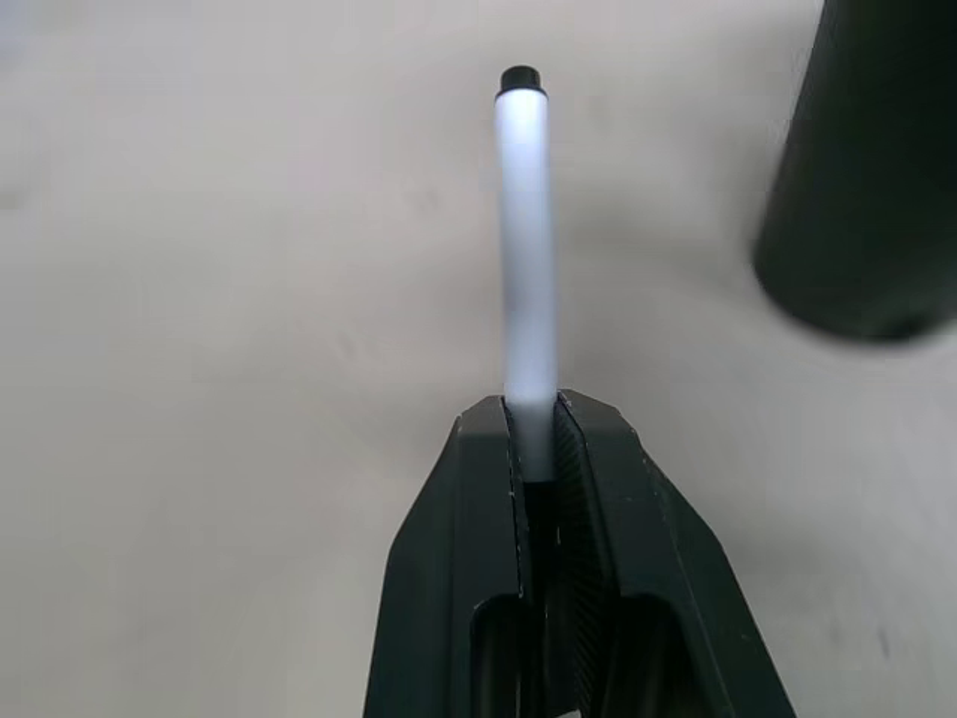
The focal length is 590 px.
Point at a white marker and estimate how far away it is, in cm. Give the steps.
Position in the image: (527, 268)
Edge pixels: (520, 66), (536, 480)
Size in the image = √((536 − 520)² + (480 − 66)²) = 414 px
Physical size ≈ 6.4 cm
Distance = focal length × physical size ÷ size in the image = 590 × 6.4 ÷ 414 = 9.1 cm
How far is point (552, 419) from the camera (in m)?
0.09
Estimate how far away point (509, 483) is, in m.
0.07
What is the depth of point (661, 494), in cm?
6.8
